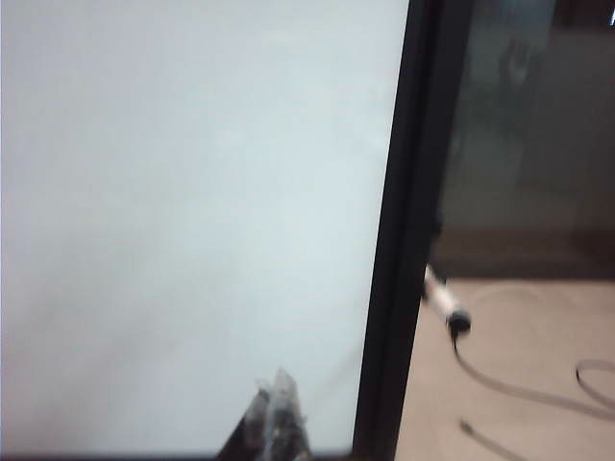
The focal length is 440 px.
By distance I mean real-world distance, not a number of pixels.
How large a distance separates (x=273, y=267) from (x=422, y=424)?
1.187m

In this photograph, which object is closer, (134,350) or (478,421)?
(134,350)

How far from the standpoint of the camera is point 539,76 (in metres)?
1.900

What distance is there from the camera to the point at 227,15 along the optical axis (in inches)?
10.38

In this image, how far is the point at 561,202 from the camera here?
2.151 metres

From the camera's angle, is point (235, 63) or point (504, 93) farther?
point (504, 93)

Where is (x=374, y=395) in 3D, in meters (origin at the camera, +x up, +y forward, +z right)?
(-0.142, 0.374, 0.052)

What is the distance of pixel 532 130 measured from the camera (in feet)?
6.551

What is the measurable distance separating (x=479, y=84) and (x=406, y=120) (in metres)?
1.824

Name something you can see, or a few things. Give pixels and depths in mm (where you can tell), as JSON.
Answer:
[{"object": "cable", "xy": [518, 392]}, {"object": "whiteboard", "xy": [193, 192], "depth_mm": 303}]

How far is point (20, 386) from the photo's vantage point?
349mm

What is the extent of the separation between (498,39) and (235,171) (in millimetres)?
1891

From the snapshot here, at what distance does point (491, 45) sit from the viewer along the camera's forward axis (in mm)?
1836

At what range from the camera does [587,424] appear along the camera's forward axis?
136.6 cm

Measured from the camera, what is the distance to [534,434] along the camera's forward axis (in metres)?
1.309

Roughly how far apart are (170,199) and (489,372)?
155.9cm

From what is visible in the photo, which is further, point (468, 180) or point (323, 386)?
point (468, 180)

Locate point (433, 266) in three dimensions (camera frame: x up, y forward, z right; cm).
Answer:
(-19.0, 221.9, 61.3)
